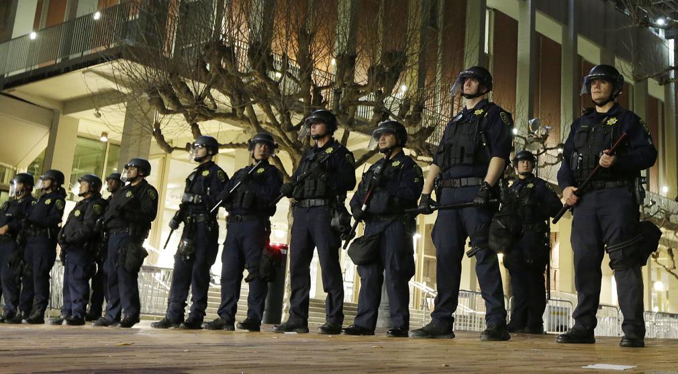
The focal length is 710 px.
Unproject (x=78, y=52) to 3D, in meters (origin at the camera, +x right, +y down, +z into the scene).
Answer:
(-6.31, -3.27, 17.30)

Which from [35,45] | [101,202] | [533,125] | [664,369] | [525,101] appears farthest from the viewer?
[525,101]

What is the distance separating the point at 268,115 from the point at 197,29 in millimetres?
1812

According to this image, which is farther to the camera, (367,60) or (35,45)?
(35,45)

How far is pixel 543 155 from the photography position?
86.5 ft

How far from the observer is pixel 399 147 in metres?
6.71

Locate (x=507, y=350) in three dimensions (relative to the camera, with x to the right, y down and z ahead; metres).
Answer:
(0.96, 0.92, 4.04)

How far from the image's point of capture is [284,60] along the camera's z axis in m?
11.9

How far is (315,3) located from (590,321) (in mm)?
8509

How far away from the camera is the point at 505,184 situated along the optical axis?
773cm

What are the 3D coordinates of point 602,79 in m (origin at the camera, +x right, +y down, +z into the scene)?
(2.03, -0.83, 5.50)

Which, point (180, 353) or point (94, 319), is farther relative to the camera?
point (94, 319)

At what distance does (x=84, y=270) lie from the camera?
8.88 m

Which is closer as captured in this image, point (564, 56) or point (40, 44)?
point (40, 44)

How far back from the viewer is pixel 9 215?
10039mm

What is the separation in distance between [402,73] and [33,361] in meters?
11.4

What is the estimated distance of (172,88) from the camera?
11992mm

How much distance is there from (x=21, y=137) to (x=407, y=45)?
12394 mm

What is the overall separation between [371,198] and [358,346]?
95.9 inches

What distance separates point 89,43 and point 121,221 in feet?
34.3

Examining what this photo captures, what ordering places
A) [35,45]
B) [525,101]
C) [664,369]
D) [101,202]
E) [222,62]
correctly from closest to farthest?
[664,369] < [101,202] < [222,62] < [35,45] < [525,101]

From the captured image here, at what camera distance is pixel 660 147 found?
32.6 meters

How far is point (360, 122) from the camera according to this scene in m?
18.5
